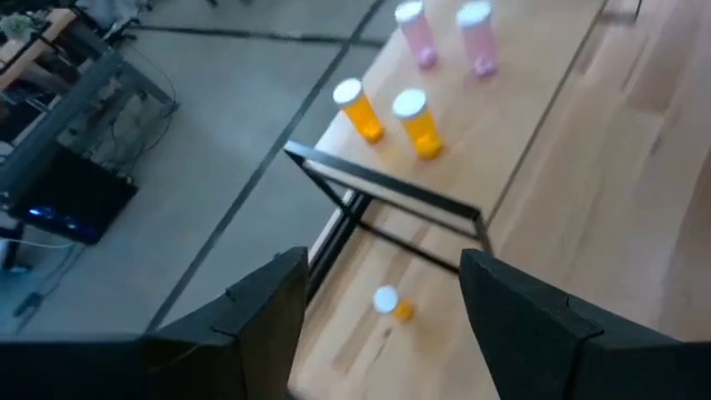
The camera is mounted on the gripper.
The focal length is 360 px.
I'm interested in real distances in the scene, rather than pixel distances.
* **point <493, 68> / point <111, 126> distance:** 307 cm
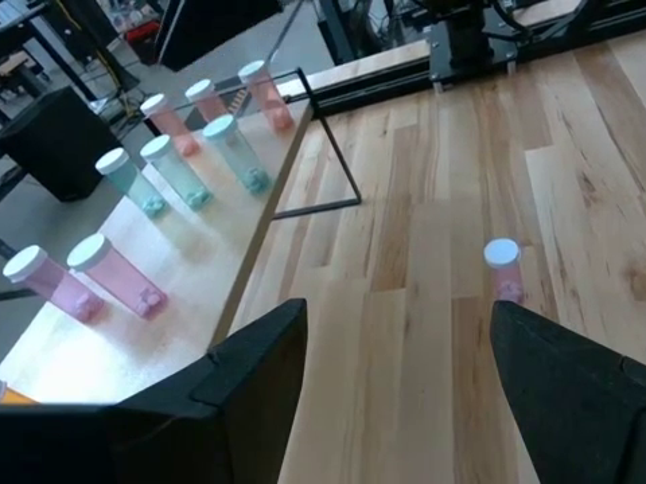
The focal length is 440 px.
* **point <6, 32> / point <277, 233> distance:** 411 cm
